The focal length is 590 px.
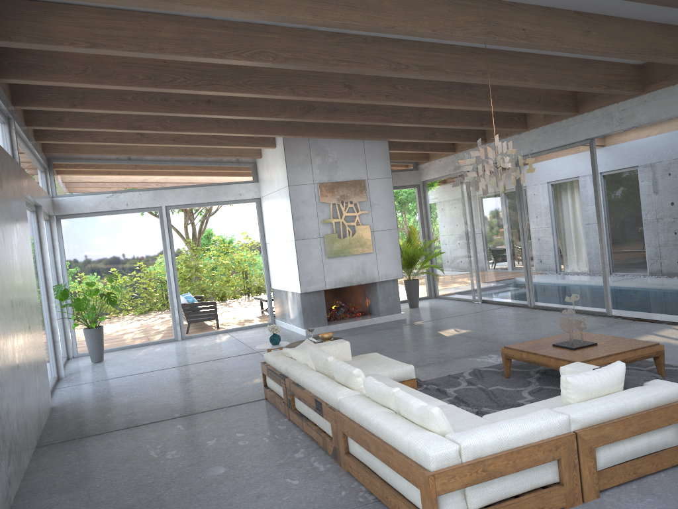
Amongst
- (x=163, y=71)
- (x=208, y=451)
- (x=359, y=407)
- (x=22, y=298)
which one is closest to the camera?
(x=359, y=407)

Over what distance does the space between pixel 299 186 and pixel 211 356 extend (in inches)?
129

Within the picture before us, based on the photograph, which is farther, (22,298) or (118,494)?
(22,298)

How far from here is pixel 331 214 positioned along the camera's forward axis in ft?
34.8

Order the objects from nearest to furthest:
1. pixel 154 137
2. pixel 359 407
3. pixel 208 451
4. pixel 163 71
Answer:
pixel 359 407 → pixel 208 451 → pixel 163 71 → pixel 154 137

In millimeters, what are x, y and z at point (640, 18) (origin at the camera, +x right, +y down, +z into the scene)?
(3184, -2492, 6200)

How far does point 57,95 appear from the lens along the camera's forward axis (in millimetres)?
7417

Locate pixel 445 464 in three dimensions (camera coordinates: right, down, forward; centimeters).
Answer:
(57, 112, 313)

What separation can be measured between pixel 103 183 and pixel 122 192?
0.39 metres

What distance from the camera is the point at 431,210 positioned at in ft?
44.2

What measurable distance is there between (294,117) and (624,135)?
28.8ft

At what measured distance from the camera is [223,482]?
4.34 metres

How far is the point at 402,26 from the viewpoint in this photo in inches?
206

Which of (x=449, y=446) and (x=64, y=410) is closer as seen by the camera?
(x=449, y=446)

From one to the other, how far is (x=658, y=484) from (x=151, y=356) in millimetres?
8367

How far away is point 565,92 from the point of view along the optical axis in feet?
29.0

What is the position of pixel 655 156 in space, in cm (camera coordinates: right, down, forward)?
(684, -211, 1267)

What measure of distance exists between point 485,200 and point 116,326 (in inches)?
300

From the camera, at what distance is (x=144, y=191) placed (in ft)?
37.6

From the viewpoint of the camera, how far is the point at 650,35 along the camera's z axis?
6300 millimetres

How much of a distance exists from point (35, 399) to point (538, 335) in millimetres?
6323

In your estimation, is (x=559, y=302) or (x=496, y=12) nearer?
(x=496, y=12)

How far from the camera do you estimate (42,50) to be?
6.31m
